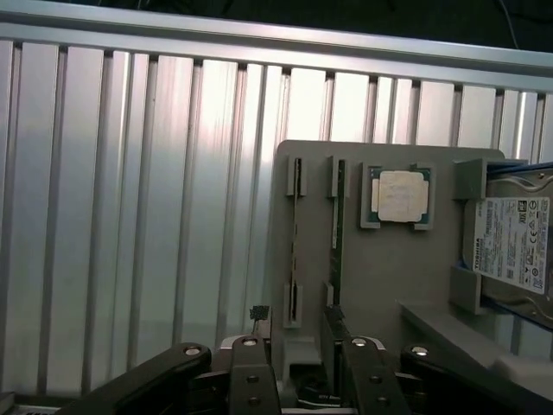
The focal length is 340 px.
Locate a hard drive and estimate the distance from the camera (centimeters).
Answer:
(509, 243), 24.1 centimeters

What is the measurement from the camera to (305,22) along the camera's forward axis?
44.64 inches

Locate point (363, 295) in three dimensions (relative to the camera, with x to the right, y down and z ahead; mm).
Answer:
(78, 74, 303)

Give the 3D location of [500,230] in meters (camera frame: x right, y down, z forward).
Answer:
(0.167, 0.014, 0.251)

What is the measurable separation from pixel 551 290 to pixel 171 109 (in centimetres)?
31.3

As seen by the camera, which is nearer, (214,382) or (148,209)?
(214,382)

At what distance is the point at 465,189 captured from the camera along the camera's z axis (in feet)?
0.950

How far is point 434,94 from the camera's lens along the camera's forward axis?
1.018ft

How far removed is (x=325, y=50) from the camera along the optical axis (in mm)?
310

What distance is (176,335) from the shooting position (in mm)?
306

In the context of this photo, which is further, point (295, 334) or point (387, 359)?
point (295, 334)

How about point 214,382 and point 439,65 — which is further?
point 439,65

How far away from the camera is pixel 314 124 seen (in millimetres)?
308

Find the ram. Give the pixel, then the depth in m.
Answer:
(336, 221), 0.291 m

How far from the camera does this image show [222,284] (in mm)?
307

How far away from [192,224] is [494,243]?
24.7 cm

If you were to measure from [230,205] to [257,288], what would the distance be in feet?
0.260

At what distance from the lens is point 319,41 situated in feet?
1.001

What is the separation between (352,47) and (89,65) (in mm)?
237

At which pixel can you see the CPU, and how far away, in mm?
(401,194), 290 mm
